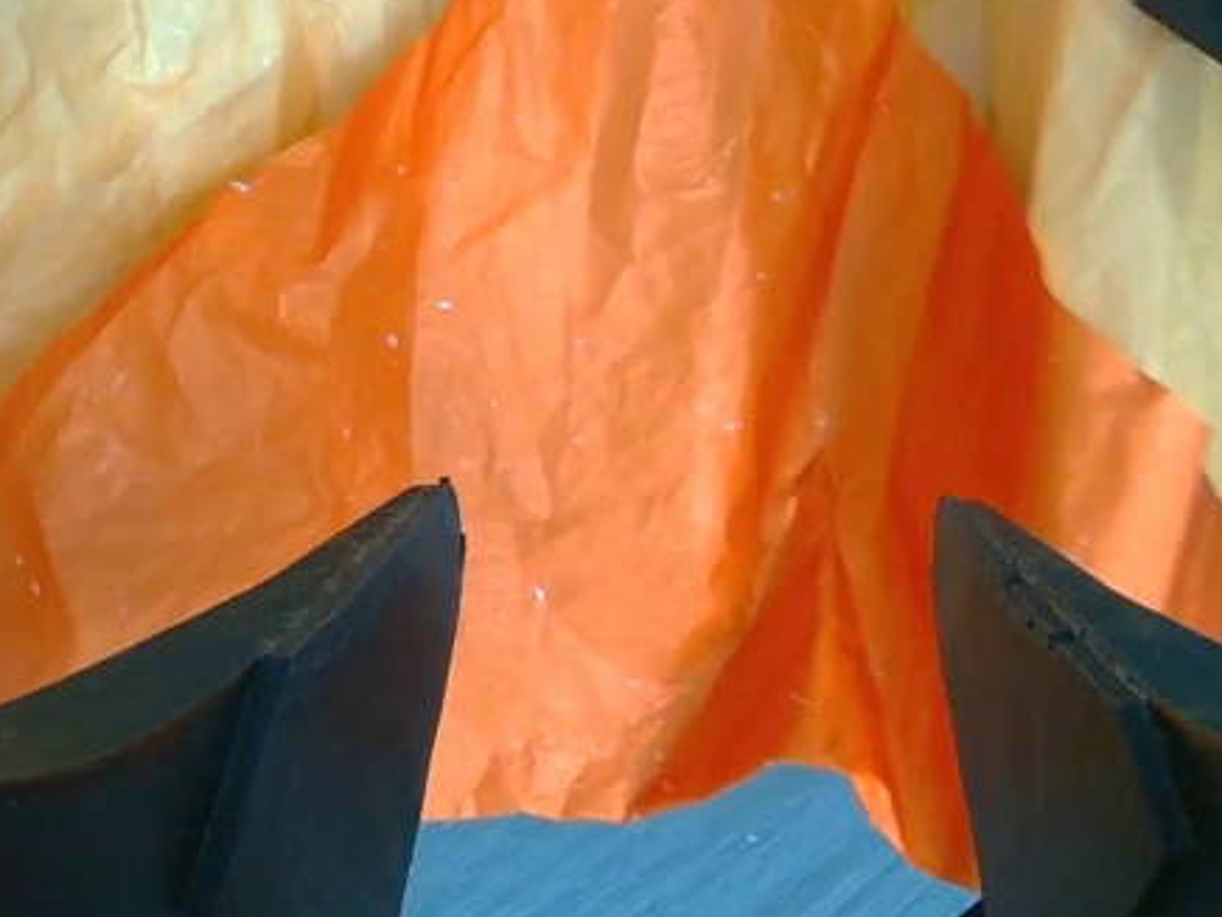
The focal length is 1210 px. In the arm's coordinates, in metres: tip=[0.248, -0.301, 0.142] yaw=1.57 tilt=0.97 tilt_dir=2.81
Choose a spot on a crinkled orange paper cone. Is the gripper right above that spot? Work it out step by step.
Crinkled orange paper cone: at (626, 290)
Spot straight below the gripper: (448, 460)
Offset right in the picture: about 0.037 m
Offset up in the picture: about 0.037 m
Picture right, in the arm's axes = (cos(yaw), sin(yaw)) = (cos(1.57), sin(1.57)) = (0.001, 1.000)
Picture up, in the arm's axes = (-sin(yaw), cos(yaw)) = (-1.000, 0.001)
Move = offset right * picture right + offset up * picture up = 0.037 * (0.001, 1.000) + 0.037 * (-1.000, 0.001) = (-0.037, 0.037) m
Goal = tip + move = (0.248, -0.301) + (-0.037, 0.037) = (0.211, -0.264) m
Distance to move = sqrt((-0.037)^2 + 0.037^2) = 0.052 m
Lined up (within 0.02 m)? 0.052 >= 0.02, so no
